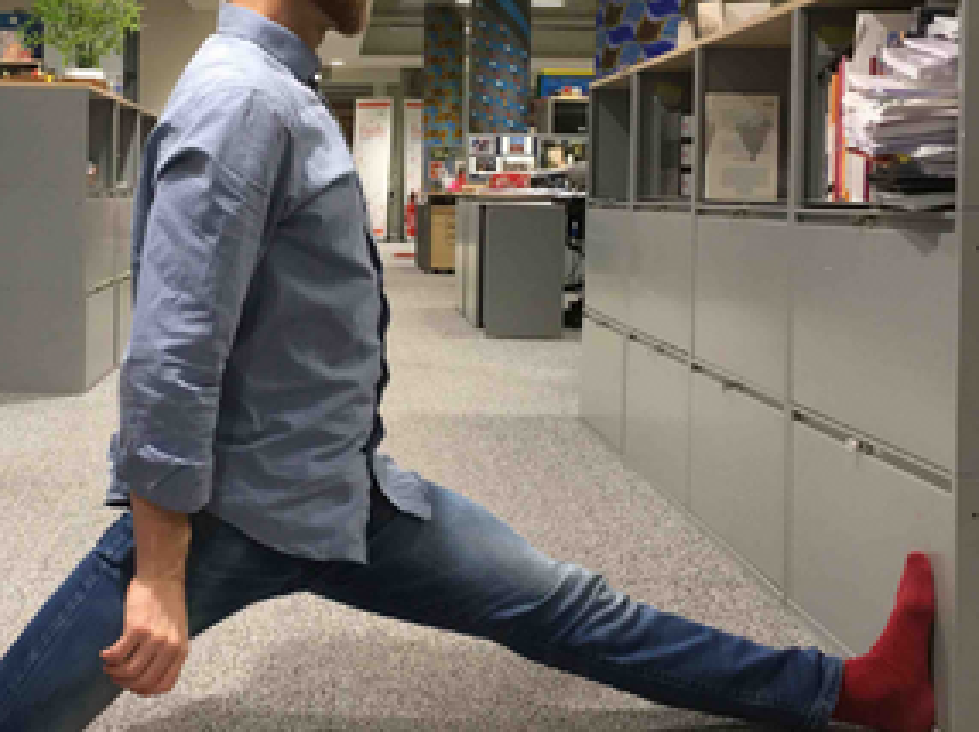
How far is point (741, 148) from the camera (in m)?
3.412
